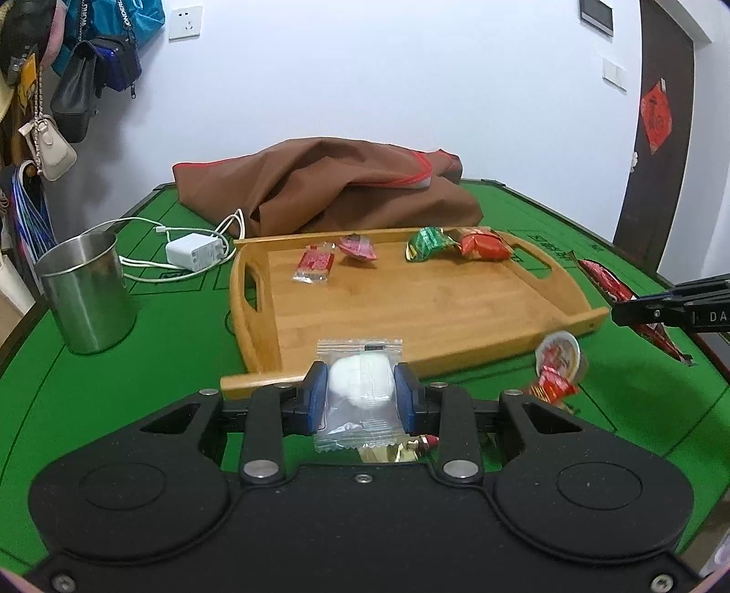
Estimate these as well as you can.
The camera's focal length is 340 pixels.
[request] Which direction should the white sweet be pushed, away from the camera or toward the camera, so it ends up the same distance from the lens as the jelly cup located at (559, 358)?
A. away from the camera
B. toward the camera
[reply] A.
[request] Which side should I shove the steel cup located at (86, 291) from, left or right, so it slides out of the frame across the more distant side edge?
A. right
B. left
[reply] B.
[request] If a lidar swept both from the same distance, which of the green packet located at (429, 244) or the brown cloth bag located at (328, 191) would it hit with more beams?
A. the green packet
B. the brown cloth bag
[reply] B.
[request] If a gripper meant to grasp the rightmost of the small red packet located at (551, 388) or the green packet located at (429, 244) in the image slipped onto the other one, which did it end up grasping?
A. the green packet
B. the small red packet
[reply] A.
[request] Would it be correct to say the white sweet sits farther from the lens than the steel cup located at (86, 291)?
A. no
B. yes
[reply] A.
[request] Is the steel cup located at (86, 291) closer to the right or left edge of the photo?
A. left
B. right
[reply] A.
